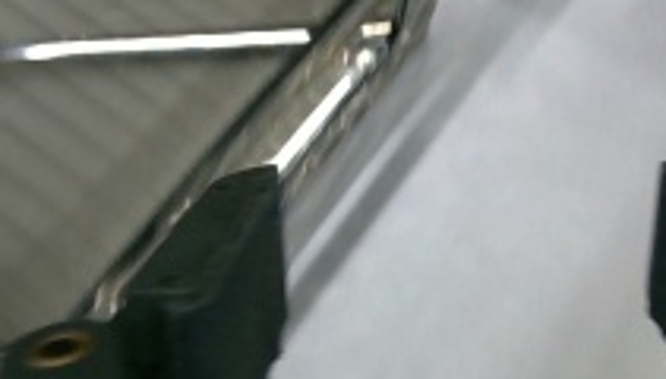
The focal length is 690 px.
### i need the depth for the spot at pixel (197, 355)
6.8cm

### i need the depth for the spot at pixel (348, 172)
21.2cm

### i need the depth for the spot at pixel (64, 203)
20.3cm

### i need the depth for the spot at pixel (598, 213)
21.0cm

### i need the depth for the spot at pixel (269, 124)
14.3cm

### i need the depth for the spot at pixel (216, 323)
7.1cm

